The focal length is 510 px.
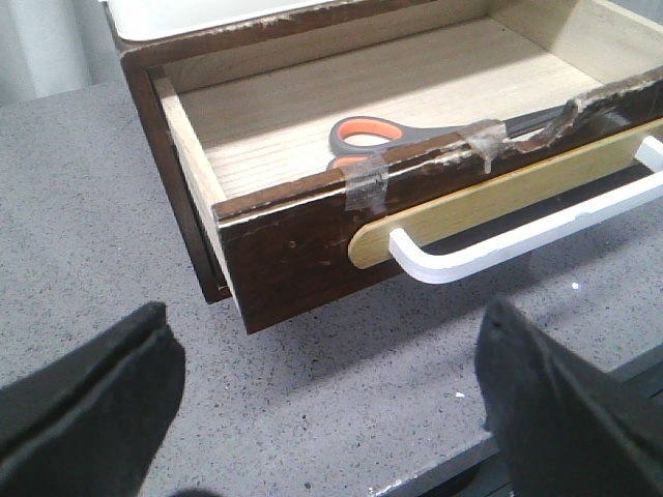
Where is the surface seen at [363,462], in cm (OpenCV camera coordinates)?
(1.9, 14.4, 31.2)

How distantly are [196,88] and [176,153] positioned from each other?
0.102 metres

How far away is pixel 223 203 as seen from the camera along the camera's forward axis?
20.0 centimetres

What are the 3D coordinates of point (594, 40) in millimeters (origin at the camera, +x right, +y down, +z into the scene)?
(190, -134, 373)

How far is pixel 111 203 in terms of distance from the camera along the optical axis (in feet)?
1.658

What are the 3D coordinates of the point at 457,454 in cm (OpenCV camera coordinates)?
(7.7, 14.0, 31.4)

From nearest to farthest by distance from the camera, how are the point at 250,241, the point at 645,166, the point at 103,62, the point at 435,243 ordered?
the point at 250,241
the point at 435,243
the point at 645,166
the point at 103,62

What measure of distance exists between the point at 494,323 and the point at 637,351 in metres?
0.317

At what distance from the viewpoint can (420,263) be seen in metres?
0.223

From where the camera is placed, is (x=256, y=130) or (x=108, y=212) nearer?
(x=256, y=130)

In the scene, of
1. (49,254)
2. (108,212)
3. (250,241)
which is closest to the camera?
(250,241)

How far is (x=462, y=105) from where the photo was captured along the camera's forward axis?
1.200 ft

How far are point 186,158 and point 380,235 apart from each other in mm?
105

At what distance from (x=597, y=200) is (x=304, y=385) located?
0.218 m

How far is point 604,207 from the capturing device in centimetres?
23.6

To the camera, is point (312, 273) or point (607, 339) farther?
point (607, 339)

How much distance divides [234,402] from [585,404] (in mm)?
304

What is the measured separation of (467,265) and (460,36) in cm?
28.2

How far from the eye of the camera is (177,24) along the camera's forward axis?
0.888 feet

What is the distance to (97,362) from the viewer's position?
79 millimetres

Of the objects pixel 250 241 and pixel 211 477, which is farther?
pixel 211 477

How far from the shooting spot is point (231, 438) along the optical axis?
1.073 feet

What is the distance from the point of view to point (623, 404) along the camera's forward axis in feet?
0.239
